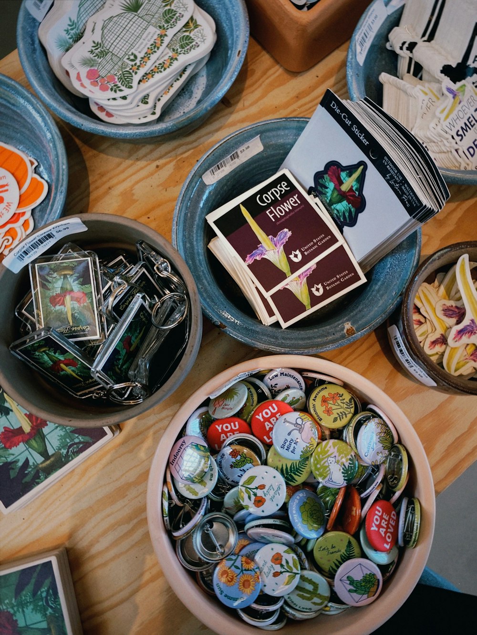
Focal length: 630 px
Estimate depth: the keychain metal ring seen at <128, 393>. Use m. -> 0.449 m
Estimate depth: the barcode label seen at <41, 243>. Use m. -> 0.424 m
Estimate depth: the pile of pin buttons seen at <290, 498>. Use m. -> 0.470 m
